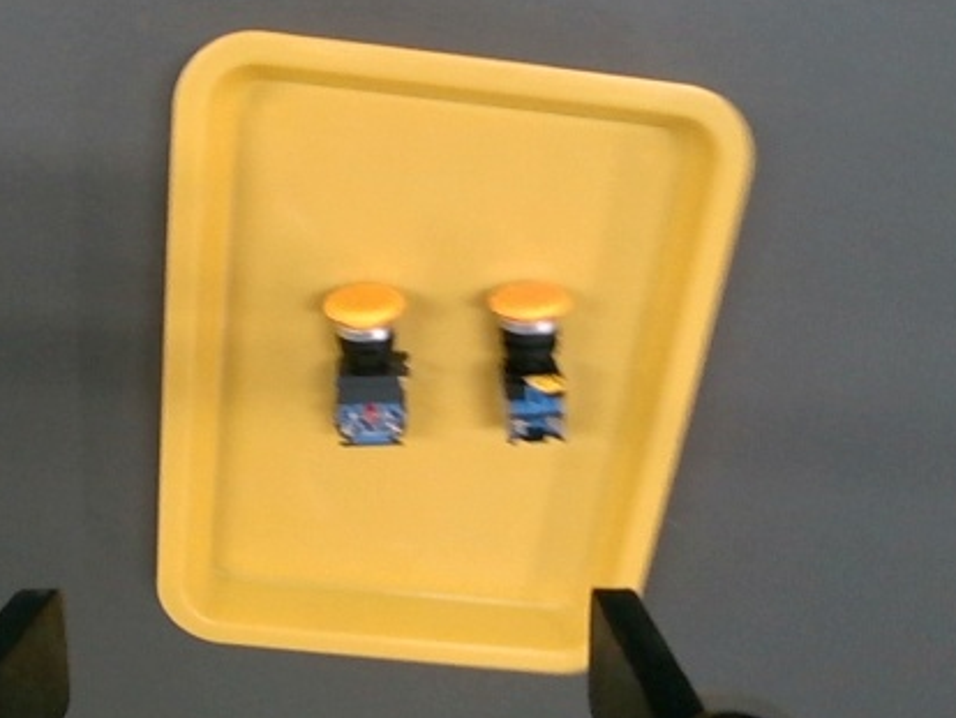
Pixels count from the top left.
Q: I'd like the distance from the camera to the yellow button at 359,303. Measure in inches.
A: 17.4
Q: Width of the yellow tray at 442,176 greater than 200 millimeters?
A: yes
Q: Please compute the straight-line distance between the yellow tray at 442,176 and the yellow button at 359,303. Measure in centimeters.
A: 7.5
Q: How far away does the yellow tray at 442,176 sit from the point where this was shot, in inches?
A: 17.5
